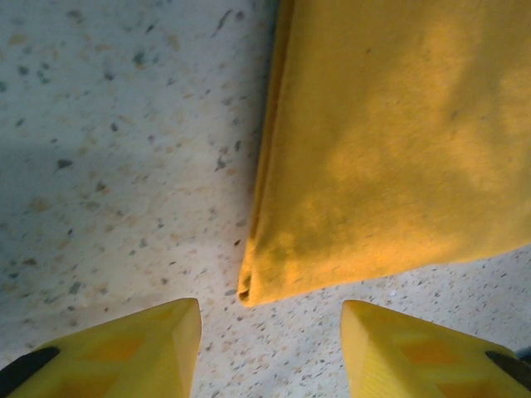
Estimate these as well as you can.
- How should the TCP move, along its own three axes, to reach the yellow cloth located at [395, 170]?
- Right by 4.2 cm, up by 3.2 cm, forward by 3.4 cm.
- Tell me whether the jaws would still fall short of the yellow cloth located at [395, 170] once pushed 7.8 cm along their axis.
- Nope.
